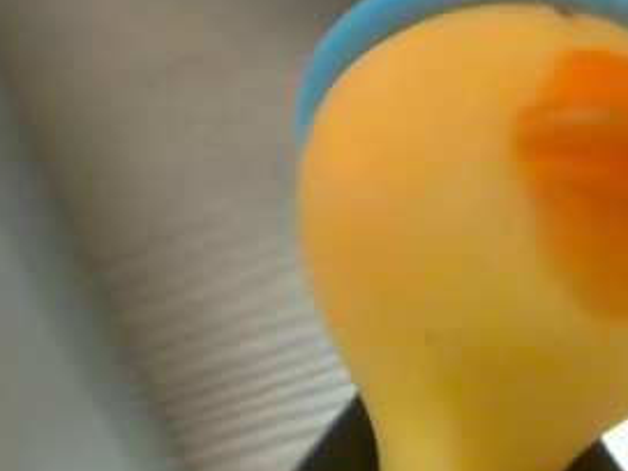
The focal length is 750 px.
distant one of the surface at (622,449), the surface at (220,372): the surface at (220,372)
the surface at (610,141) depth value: 2.7 inches
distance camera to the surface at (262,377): 7.4 inches
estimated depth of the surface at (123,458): 7.2 inches
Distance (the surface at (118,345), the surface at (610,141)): 5.8 inches
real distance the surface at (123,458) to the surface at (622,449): 4.4 inches
